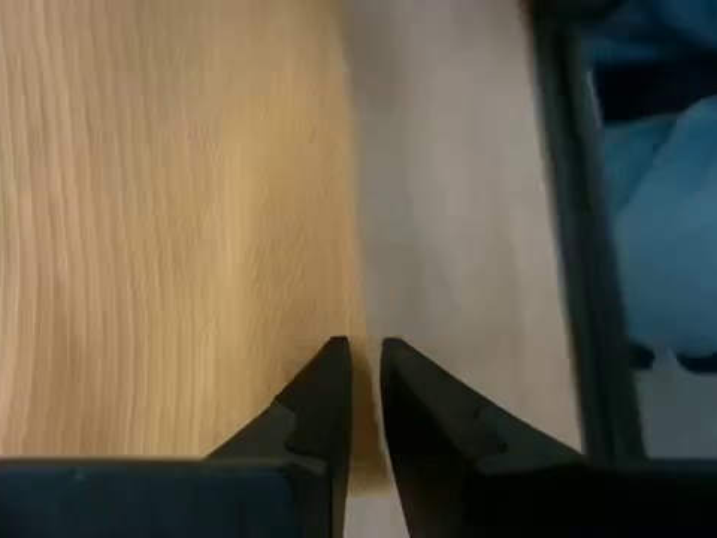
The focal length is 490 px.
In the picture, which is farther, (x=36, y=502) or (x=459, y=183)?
(x=459, y=183)

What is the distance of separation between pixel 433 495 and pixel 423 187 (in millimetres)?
100

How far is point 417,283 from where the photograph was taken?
147 millimetres

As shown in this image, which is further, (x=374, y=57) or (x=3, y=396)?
(x=374, y=57)

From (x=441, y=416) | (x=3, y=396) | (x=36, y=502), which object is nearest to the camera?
(x=36, y=502)

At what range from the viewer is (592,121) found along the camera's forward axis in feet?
0.550

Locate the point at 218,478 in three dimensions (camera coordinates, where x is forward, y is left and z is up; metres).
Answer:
(0.034, 0.010, -0.015)

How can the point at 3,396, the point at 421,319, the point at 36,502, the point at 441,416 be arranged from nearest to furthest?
1. the point at 36,502
2. the point at 441,416
3. the point at 3,396
4. the point at 421,319

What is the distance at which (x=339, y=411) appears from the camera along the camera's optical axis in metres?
0.071

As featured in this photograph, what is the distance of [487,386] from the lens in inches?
5.87

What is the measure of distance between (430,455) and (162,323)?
0.065m

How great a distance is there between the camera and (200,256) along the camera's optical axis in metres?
0.108

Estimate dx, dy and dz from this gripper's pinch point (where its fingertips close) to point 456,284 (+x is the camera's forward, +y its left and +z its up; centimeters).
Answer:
(4.1, -2.8, 1.5)

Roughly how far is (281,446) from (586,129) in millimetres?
153

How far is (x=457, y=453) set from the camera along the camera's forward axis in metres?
0.062

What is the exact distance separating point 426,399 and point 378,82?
0.359ft

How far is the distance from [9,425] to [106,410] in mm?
19

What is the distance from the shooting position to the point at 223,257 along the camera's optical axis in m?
0.110

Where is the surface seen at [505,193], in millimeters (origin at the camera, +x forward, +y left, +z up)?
(158, -46, 24)

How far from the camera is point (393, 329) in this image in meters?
0.144

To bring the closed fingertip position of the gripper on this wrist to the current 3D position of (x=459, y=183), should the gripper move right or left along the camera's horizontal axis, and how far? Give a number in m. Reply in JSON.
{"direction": "right", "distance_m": 0.029}

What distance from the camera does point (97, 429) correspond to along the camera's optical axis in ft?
0.318

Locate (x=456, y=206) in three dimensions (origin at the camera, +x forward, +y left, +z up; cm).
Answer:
(15.3, -3.0, 1.9)

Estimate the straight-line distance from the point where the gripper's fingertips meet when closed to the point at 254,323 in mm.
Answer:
27

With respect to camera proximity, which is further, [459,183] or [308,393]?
[459,183]

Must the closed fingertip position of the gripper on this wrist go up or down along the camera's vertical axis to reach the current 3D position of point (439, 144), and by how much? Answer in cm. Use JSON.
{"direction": "up", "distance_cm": 5.9}

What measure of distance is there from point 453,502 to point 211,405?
0.060 metres
